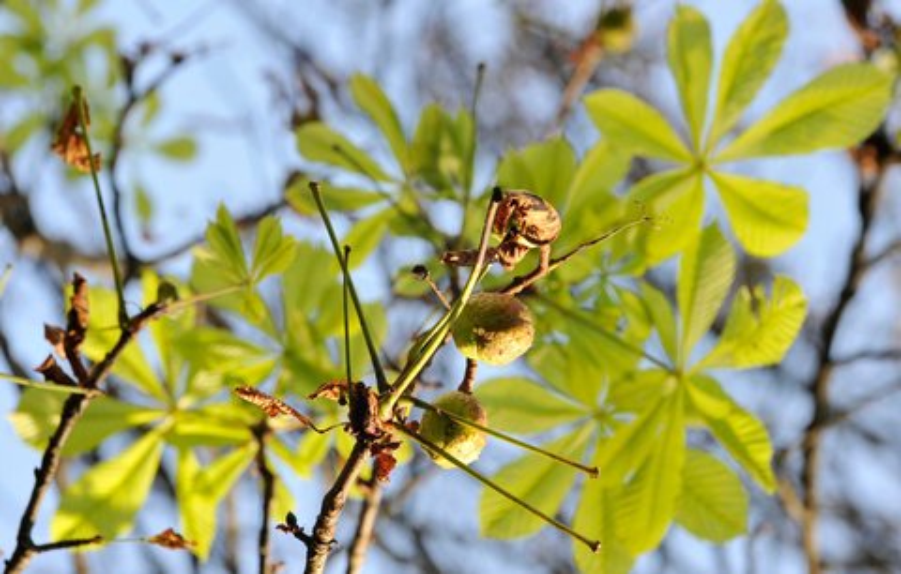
Quick one: is the green seed pod seen at (x=494, y=329) under 0.07 metres wide?
[A] No [B] Yes
Answer: [B] Yes
Give me the longest visible dimension of the withered leaf seen at (x=273, y=406).
[A] 0.03 metres [B] 0.04 metres
Answer: [B] 0.04 metres
From the withered leaf seen at (x=273, y=406), how far is the green seed pod seen at (x=494, y=329)?
[A] 0.10 metres [B] 0.03 metres [C] 0.06 metres [D] 0.18 metres
Answer: [A] 0.10 metres
